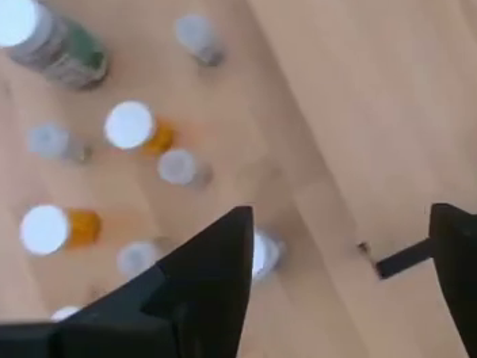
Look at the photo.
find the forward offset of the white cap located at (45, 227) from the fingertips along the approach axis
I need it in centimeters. ~24.7 centimeters
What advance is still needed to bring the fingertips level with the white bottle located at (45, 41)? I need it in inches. ~11.6 inches
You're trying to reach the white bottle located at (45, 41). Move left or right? left
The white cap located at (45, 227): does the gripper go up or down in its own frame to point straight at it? down
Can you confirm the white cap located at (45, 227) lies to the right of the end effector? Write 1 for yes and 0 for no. 0
